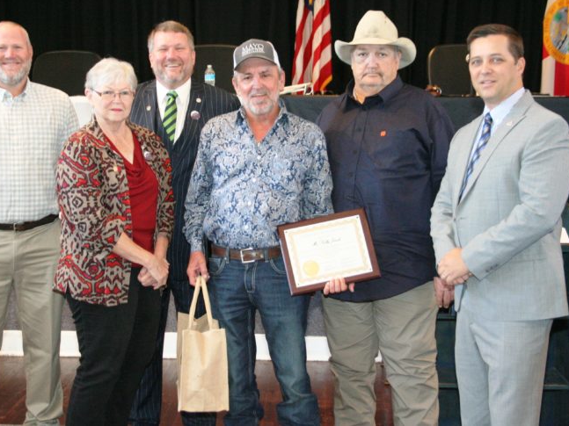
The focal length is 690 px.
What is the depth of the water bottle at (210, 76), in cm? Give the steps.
Edges: (210, 64), (210, 84)
Physical size ≈ 14.7 cm
Size in pixels = 84 - 64 = 20 px
Distance = focal length × physical size / size in pixels = 690 × 14.7 / 20 = 507.1 cm
